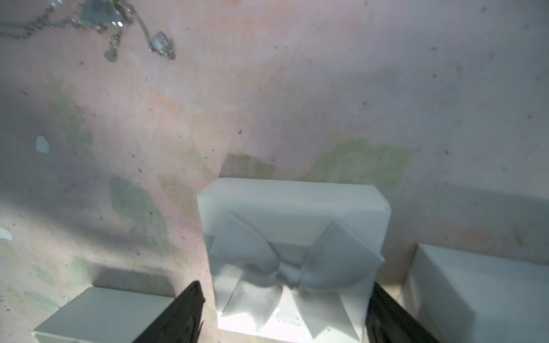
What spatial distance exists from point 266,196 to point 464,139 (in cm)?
8.1

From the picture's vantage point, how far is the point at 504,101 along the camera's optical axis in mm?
70

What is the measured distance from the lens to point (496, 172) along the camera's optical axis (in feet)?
0.252

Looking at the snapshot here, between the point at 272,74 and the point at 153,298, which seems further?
the point at 153,298

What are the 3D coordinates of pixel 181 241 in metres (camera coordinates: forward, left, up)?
(0.116, 0.057, -0.036)

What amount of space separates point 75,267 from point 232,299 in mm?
137

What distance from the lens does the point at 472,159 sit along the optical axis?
77mm

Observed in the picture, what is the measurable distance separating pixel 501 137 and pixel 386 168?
4.1 cm

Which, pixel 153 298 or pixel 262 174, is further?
pixel 153 298

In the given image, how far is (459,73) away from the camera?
0.228 feet

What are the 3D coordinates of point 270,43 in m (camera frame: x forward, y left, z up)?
(0.077, 0.003, 0.050)

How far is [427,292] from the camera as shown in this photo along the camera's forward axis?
0.267ft

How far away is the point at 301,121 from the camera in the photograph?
0.084m

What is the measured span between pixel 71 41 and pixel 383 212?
15.4cm

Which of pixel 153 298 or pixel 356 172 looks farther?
pixel 153 298

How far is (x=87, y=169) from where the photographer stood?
11.2 cm

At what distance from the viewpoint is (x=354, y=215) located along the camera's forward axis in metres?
0.070

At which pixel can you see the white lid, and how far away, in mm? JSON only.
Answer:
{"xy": [293, 225], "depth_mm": 74}
